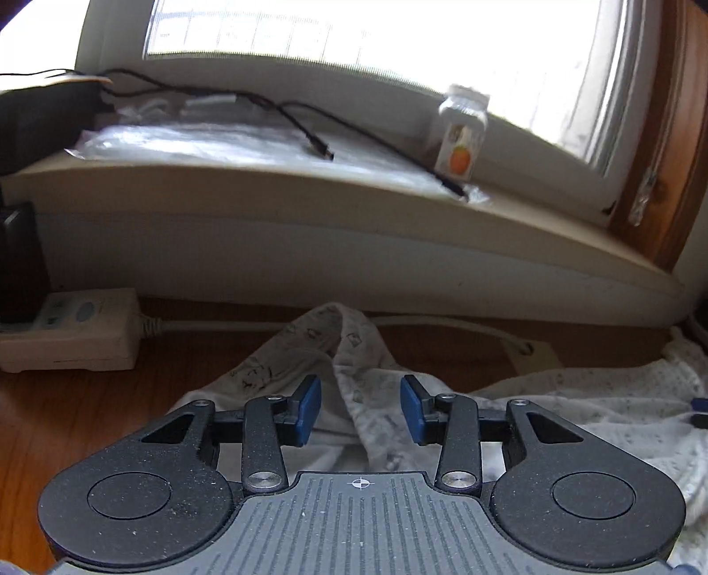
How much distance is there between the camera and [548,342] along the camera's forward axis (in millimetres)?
311

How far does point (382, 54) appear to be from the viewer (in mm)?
269

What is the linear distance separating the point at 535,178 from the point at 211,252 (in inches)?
14.46

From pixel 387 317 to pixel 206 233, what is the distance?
0.152m

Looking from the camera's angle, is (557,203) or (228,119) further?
(557,203)

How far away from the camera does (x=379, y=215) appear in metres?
0.190

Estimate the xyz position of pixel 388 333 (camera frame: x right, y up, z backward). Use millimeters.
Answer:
(21, -28, -258)

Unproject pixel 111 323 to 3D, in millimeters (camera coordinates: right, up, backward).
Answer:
(-150, -16, -155)

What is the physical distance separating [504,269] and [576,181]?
22.1cm

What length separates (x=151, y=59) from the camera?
0.196 m

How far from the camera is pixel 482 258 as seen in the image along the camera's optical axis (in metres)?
0.277

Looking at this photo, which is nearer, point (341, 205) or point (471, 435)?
point (471, 435)

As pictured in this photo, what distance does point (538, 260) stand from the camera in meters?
0.239

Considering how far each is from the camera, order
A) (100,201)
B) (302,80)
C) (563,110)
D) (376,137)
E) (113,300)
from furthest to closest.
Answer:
1. (563,110)
2. (376,137)
3. (302,80)
4. (113,300)
5. (100,201)

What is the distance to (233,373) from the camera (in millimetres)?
178

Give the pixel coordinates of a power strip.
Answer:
(67, 330)

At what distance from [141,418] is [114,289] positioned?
0.092 meters

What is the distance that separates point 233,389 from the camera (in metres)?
0.168
